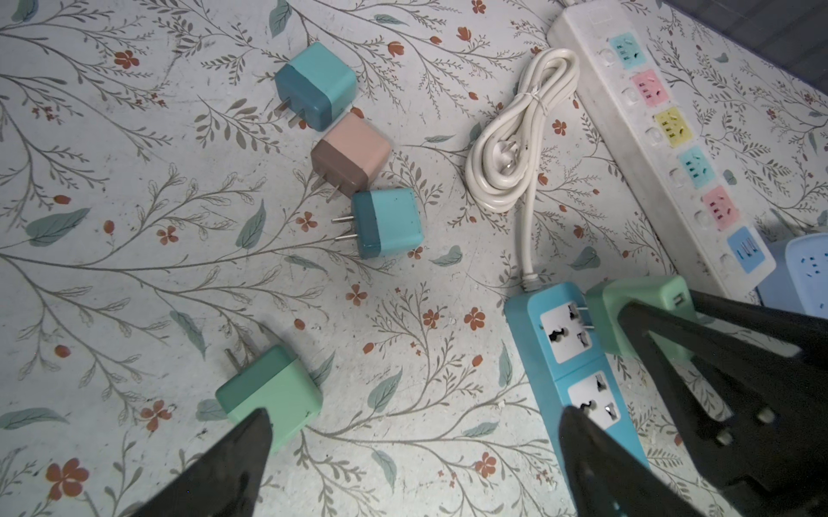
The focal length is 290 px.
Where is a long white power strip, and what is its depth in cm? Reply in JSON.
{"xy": [663, 134], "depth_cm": 27.6}
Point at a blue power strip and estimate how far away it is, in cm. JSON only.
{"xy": [524, 358], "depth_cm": 22.5}
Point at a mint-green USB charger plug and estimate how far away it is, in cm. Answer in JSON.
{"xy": [623, 295], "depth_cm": 16.8}
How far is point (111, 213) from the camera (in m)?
0.188
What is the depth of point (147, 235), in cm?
19.0
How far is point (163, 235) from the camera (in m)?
0.192
